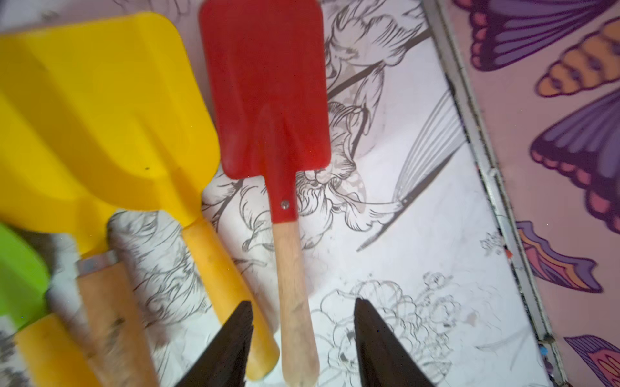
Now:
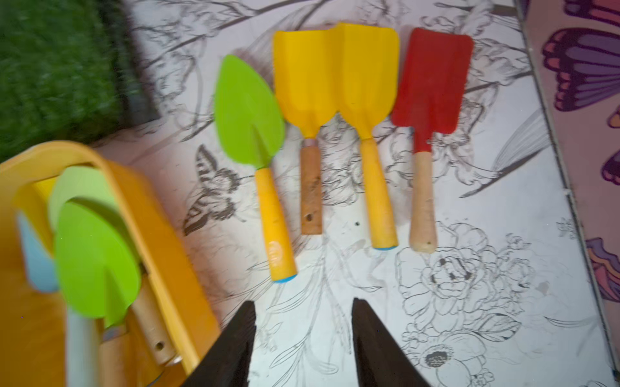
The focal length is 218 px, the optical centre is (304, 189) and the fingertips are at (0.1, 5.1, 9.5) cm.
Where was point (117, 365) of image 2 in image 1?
out of view
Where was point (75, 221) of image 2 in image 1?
out of view
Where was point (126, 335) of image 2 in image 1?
out of view
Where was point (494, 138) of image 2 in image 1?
[389, 153]
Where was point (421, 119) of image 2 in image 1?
[269, 162]
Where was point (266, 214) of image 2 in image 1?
out of view
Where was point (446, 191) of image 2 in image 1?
[337, 248]
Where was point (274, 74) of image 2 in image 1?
out of view
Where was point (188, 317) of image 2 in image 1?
out of view
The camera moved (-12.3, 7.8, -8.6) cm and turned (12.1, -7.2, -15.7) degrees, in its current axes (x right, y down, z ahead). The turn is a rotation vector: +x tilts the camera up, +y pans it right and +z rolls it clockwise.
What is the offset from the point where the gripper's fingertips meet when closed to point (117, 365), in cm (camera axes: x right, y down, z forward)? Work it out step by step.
Same point in image 1: out of view, so can't triangulate
Depth by eye ≈ 18.1 cm
Right of the camera ≈ -15.6 cm
Down from the camera ≈ 13.7 cm
From the fingertips = (right, down, depth) - fingertips = (-15.6, 13.7, 18.1) - (0.1, 5.1, 9.5) = (-15.7, 8.6, 8.6) cm
Is that point where the fingertips would close? no
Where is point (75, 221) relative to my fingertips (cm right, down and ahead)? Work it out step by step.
Same point in image 1: out of view, so can't triangulate
Depth by eye ≈ 19.4 cm
Right of the camera ≈ -20.5 cm
Down from the camera ≈ 2.7 cm
From the fingertips = (right, down, depth) - fingertips = (-20.5, 2.7, 19.4) - (0.1, 5.1, 9.5) = (-20.6, -2.4, 9.9) cm
Is that point where the fingertips would close? no
